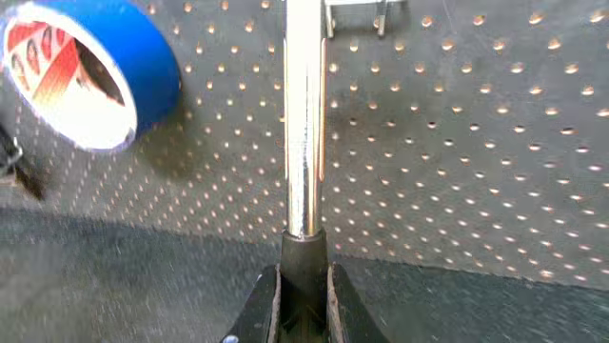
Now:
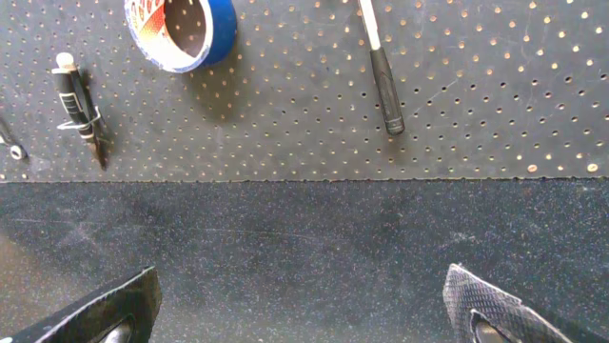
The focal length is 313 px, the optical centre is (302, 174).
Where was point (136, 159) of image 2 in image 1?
[78, 197]
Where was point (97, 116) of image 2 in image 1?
[19, 151]
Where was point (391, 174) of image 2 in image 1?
[378, 255]
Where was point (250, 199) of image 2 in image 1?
[212, 267]
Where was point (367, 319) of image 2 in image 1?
out of view
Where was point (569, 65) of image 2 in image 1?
out of view
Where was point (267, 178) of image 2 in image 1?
[234, 237]
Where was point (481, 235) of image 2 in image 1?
out of view
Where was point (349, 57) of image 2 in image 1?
[336, 136]
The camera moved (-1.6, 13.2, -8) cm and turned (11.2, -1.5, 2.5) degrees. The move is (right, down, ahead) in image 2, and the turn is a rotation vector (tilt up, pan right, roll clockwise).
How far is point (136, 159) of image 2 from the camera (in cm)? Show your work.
Match in image 1: (78, 197)
Lens distortion: small
Without the rotation = (78, 197) rotated by (-11.2, 1.5, -2.5) degrees = (85, 269)
Disparity in y = 269 - 159 = 110 px
Pixels from centre = 269 - 174 = 95 px
Depth = (focal length * move down - pixels from centre * move ahead) / disparity = (313 * 13.2 - 95 * (-8)) / 110 = (4131.6 - (-760)) / 110 = 4891.6 / 110 = 44.5 cm
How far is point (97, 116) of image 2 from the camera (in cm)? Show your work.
Match in image 1: (19, 151)
Lens distortion: small
Without the rotation = (19, 151) rotated by (-11.2, 1.5, -2.5) degrees = (32, 224)
Disparity in y = 224 - 116 = 108 px
Pixels from centre = 224 - 174 = 50 px
Depth = (focal length * move down - pixels from centre * move ahead) / disparity = (313 * 13.2 - 50 * (-8)) / 108 = (4131.6 - (-400)) / 108 = 4531.6 / 108 = 42.0 cm
